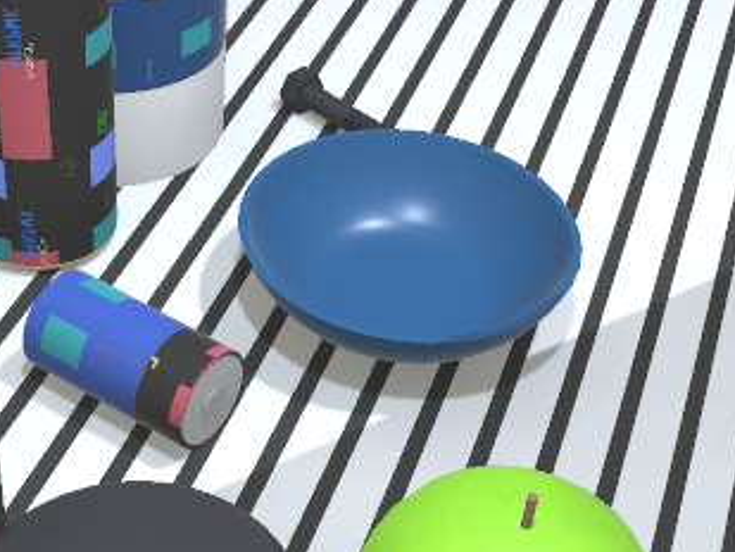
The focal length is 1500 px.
Question: Please report the distance between the lens and the battery at (134,358).
A. 239 mm
B. 1507 mm
C. 816 mm
D. 442 mm
Answer: D. 442 mm

Question: How far does the camera sit from the bowl at (407,243)?
A. 2461 mm
B. 251 mm
C. 1150 mm
D. 537 mm
Answer: D. 537 mm

Question: Which object has the greater depth, point (136,34) or point (134,386)?
A. point (134,386)
B. point (136,34)
Answer: B. point (136,34)

